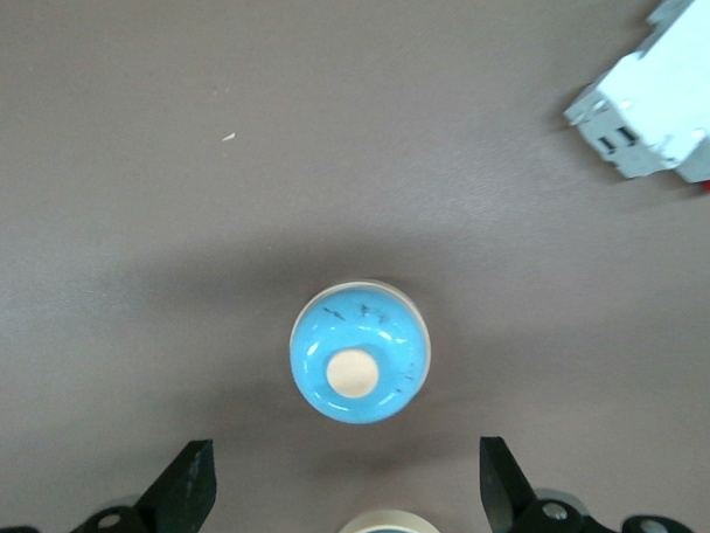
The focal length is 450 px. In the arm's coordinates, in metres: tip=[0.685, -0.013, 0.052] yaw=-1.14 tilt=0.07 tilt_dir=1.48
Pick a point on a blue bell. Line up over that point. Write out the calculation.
Blue bell: at (359, 366)
Where the gripper would land: (352, 423)
Gap right in the image: about 0.003 m
Gap up in the image: about 0.026 m
Image right, in the arm's axes = (cos(yaw), sin(yaw)) = (cos(-1.14), sin(-1.14)) = (0.418, -0.909)
Image up, in the arm's axes = (-sin(yaw), cos(yaw)) = (0.909, 0.418)
Move = gap right * image right + gap up * image up = 0.003 * (0.418, -0.909) + 0.026 * (0.909, 0.418) = (0.025, 0.008) m
Target = tip + move = (0.685, -0.013) + (0.025, 0.008) = (0.710, -0.005) m
Length of the move = sqrt(0.025^2 + 0.008^2) = 0.026 m
Lined up before the move (within 0.02 m)? 0.026 >= 0.02, so no
